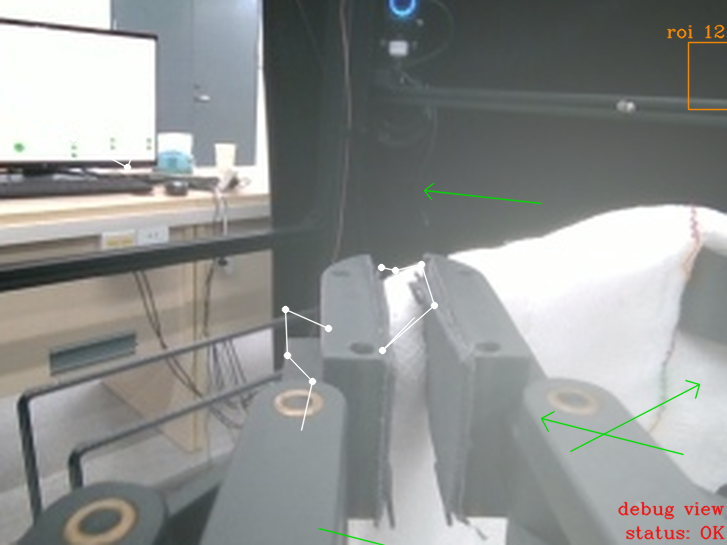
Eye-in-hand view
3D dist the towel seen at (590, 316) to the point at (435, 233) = 130.7 centimetres
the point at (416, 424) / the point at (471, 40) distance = 129.6 centimetres
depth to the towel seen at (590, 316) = 15.3 centimetres
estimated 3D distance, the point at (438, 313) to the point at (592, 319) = 7.7 centimetres
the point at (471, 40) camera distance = 126.8 centimetres
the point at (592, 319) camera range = 15.4 centimetres
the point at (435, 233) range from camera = 145.1 centimetres
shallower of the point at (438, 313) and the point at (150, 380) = the point at (438, 313)
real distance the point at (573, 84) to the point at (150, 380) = 137.4 centimetres
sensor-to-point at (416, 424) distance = 9.7 centimetres
